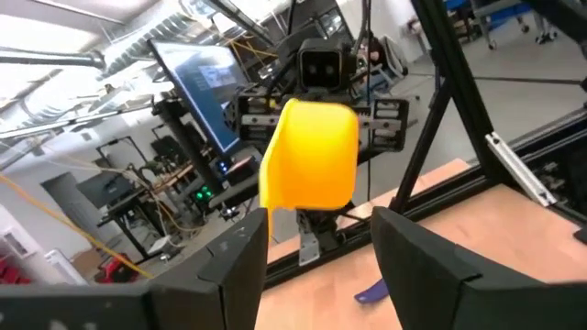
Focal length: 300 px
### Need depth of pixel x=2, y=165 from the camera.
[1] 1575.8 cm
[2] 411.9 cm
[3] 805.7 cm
2

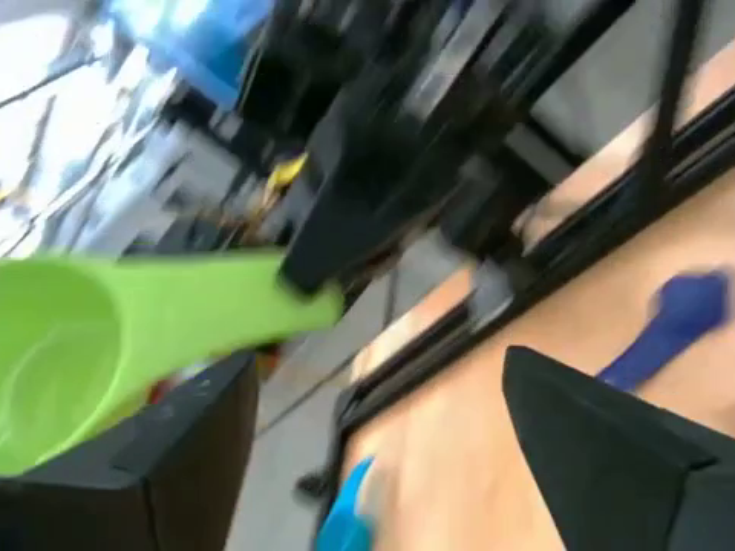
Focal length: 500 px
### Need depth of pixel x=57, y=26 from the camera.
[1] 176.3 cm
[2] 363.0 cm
2

